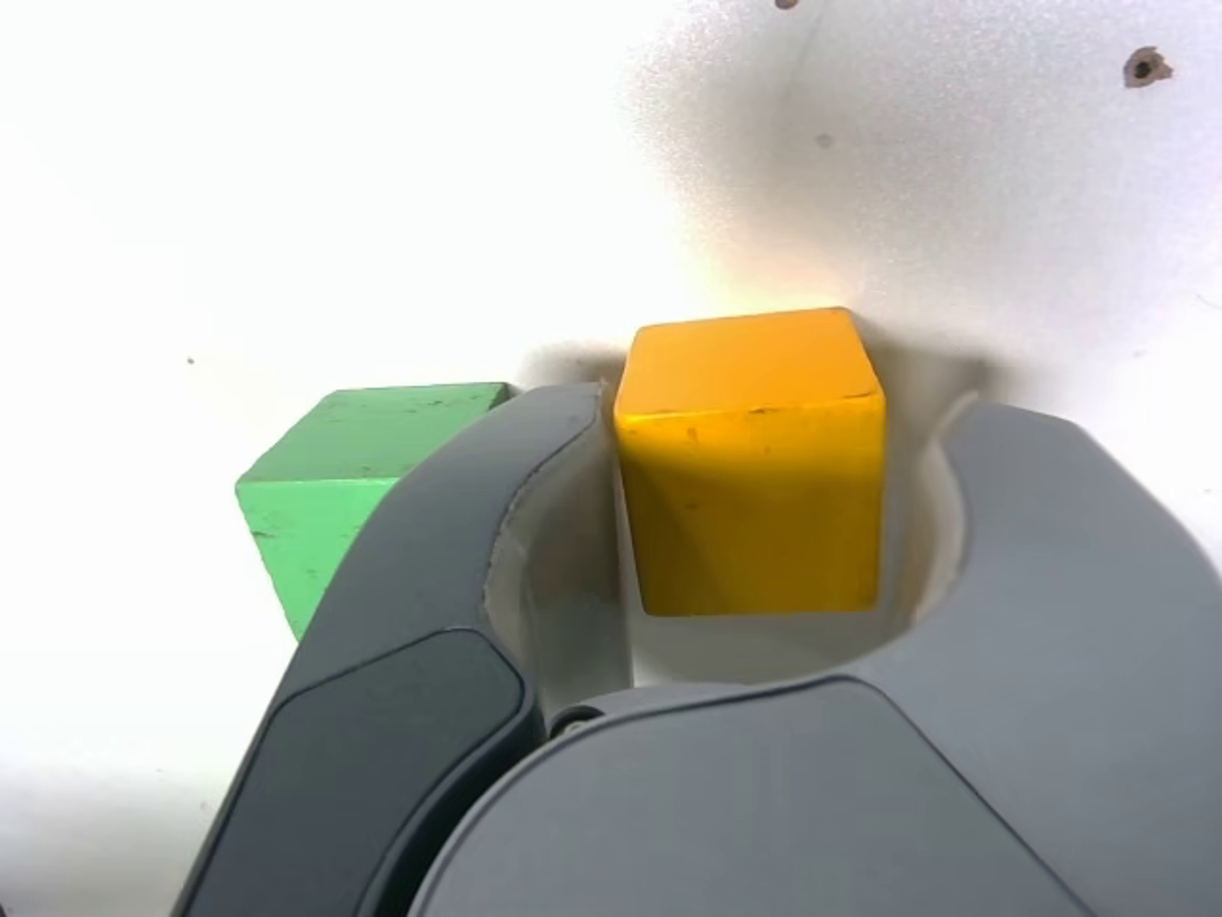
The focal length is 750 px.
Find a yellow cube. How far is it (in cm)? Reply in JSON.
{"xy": [753, 415], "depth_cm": 10.8}
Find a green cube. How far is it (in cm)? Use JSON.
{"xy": [316, 486], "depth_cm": 12.6}
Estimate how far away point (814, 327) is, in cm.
13.3
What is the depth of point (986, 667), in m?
0.062
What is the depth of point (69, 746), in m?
0.243
